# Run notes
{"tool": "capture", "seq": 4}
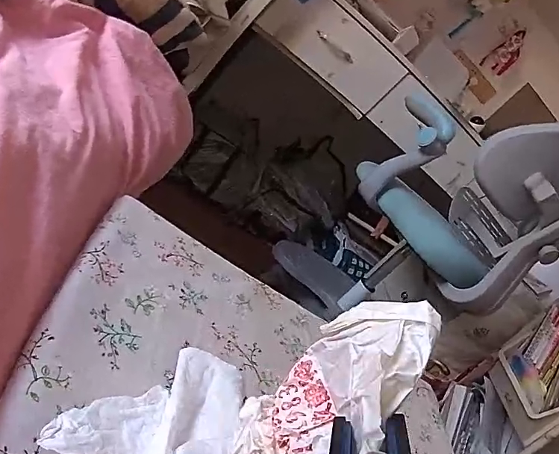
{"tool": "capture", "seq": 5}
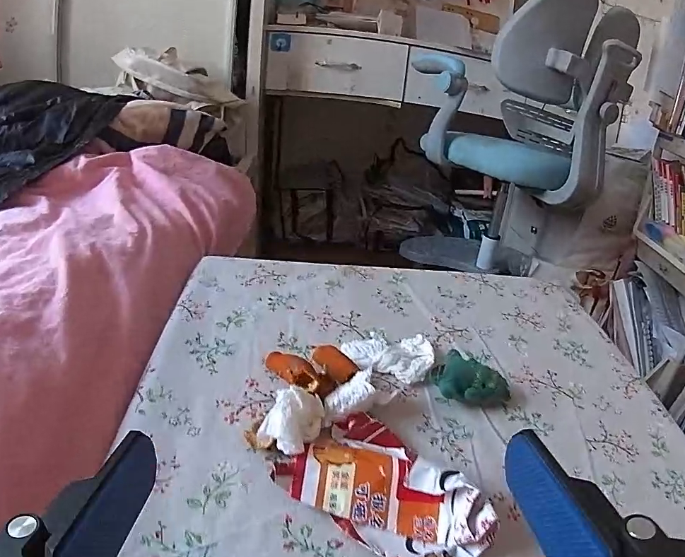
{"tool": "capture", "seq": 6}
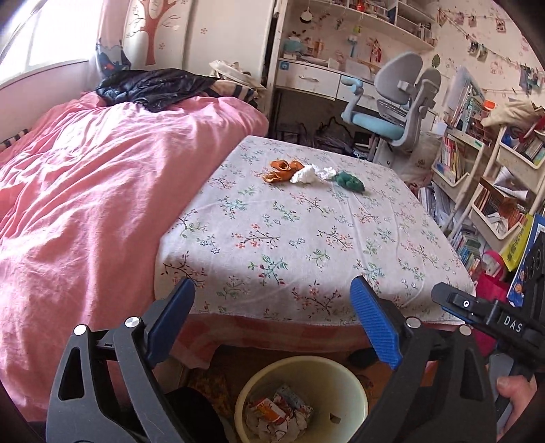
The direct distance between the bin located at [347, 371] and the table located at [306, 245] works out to 9.6 inches.
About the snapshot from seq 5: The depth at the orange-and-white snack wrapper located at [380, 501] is 9.5 inches.
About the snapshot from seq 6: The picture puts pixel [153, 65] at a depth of 40.8 inches.
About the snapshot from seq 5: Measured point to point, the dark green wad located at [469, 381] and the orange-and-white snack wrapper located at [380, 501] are 5.4 inches apart.
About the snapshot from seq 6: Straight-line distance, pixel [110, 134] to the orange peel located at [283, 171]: 15.5 inches.
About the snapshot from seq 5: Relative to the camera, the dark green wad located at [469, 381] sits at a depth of 13.4 inches.
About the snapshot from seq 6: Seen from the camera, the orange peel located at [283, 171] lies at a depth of 15.9 inches.
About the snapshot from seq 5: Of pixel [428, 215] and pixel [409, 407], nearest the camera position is pixel [409, 407].
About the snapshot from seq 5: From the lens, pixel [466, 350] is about 16.6 inches away.
